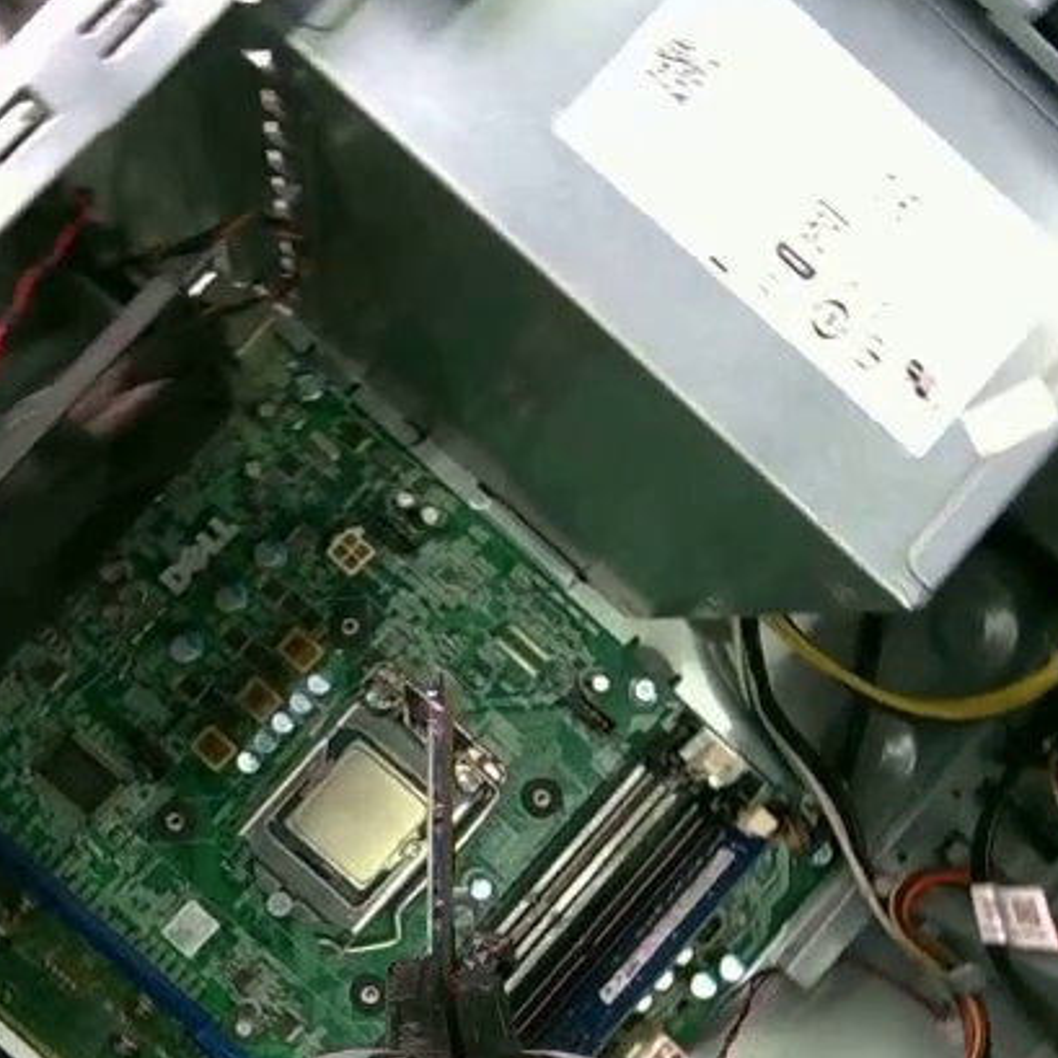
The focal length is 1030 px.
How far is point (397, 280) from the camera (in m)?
0.214
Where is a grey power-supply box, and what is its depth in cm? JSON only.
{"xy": [751, 270], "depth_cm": 16.2}
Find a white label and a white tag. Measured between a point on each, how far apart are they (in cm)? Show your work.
White label: at (743, 133), depth ~ 16.2 cm
White tag: at (1002, 420), depth ~ 16.3 cm
Difference in the image plane ~ 6.2 cm
Depth difference = 16.3 - 16.2 = 0.1 cm
Straight-line distance = sqrt(difference in the image plane**2 + depth difference**2) = sqrt(6.2**2 + 0.1**2) = 6.2 cm
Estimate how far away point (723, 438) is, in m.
0.162
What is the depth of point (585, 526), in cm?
26.6
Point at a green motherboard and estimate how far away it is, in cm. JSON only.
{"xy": [153, 844], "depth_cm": 29.3}
